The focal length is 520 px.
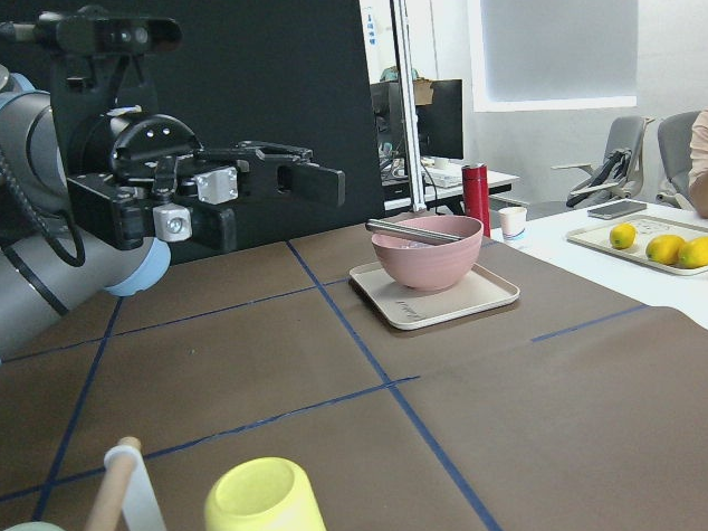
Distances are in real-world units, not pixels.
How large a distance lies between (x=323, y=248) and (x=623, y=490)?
906 mm

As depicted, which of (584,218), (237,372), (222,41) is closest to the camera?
(237,372)

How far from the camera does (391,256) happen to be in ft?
2.813

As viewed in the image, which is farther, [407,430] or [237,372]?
[237,372]

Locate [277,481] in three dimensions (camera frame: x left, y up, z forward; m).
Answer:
(0.043, -0.122, 0.292)

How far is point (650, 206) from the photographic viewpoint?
1.517 meters

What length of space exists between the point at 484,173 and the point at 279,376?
836mm

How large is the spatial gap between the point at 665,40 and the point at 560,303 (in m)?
2.645

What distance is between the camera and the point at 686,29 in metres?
2.584

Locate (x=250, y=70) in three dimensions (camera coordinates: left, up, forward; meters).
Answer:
(0.255, 0.480, 1.275)

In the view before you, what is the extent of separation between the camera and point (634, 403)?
543 mm

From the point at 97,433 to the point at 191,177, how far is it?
485mm

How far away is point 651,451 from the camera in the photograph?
1.564 ft

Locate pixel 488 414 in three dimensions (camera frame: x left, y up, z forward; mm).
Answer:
(-147, -162, 564)

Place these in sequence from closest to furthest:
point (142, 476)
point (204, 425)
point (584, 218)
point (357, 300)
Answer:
point (142, 476) < point (204, 425) < point (357, 300) < point (584, 218)

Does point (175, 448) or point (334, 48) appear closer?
point (175, 448)

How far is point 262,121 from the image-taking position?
51.80 inches

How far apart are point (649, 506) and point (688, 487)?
0.042 meters

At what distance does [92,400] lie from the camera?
0.720 metres

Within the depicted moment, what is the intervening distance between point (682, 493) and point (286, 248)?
3.328ft

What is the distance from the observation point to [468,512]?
442 mm

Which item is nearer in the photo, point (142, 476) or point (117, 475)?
point (117, 475)

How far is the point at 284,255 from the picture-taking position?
1247 mm
